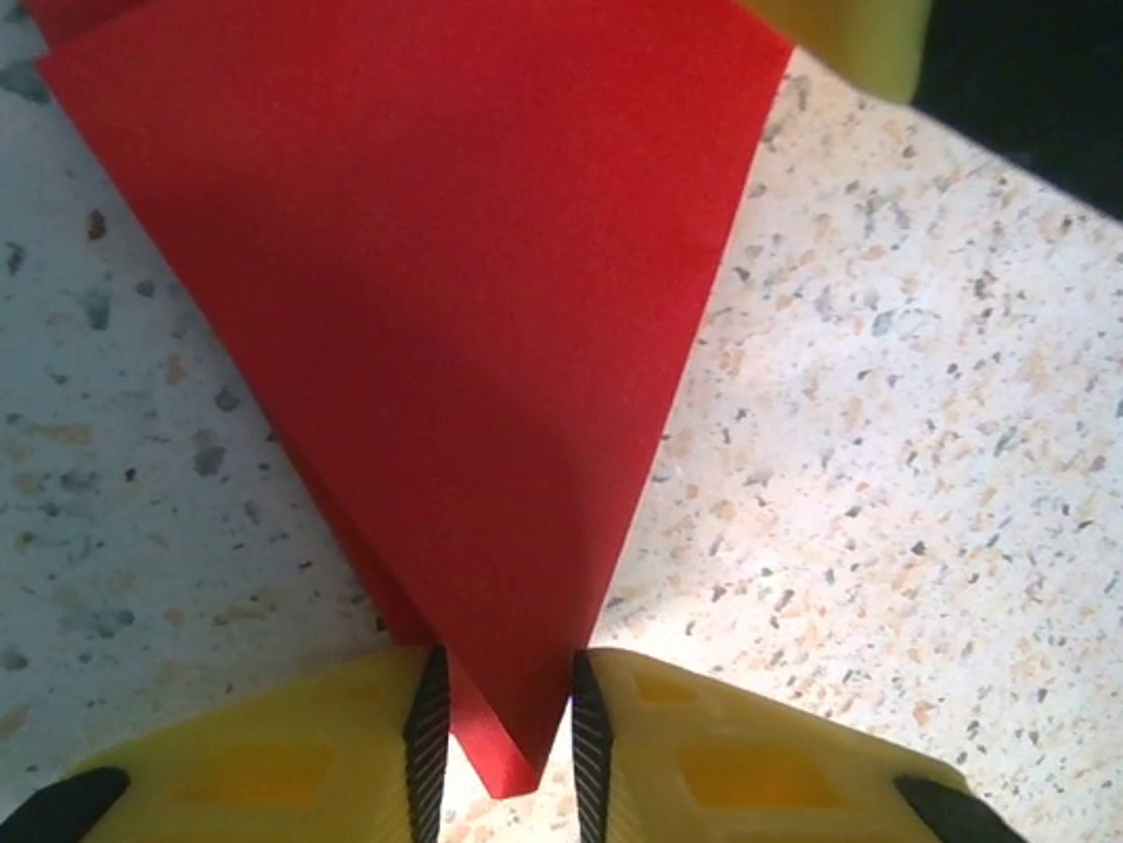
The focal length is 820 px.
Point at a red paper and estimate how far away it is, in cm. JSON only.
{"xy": [430, 141], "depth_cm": 7.5}
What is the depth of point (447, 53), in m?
0.073
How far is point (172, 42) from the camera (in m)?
0.065
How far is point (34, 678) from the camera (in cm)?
7.6
